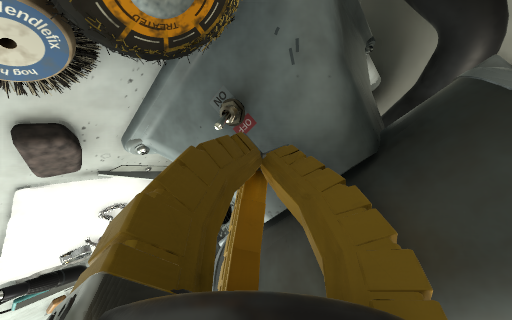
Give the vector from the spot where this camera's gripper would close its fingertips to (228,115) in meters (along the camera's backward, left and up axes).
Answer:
(-0.009, 0.019, 0.031)

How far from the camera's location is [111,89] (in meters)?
0.153

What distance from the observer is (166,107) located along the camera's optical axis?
173 mm

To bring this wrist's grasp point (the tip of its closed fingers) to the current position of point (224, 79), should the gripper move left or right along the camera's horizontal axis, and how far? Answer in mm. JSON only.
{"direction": "left", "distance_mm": 23}

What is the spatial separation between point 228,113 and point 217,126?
1.9cm

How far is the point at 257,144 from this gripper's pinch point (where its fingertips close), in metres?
0.025

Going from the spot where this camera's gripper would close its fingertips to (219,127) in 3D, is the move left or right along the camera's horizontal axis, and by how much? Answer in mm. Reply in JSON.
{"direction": "left", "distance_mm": 23}

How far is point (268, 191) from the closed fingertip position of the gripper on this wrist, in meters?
0.036

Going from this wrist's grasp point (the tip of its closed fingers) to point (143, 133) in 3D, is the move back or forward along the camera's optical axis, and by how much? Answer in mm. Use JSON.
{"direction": "forward", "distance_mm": 55}

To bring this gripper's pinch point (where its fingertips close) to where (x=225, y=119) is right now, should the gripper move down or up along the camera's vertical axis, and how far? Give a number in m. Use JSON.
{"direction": "up", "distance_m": 0.027}

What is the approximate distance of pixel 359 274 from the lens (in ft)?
0.201

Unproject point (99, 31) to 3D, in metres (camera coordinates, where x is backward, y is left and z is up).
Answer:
(-0.083, 0.058, 0.047)

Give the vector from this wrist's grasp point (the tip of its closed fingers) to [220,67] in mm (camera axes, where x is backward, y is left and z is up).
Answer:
(-11, 25, 63)

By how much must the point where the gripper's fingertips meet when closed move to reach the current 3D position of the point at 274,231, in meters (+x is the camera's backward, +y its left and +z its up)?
(-0.033, -0.012, -0.051)

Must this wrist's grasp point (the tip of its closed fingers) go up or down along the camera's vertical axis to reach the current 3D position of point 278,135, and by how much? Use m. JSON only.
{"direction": "up", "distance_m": 0.019}

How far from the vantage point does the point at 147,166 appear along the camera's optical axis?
261 mm

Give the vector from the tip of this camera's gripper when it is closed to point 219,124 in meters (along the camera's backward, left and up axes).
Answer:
(0.005, 0.023, 0.023)

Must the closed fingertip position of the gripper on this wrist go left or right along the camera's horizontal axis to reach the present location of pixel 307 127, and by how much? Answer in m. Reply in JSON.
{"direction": "right", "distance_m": 0.030}
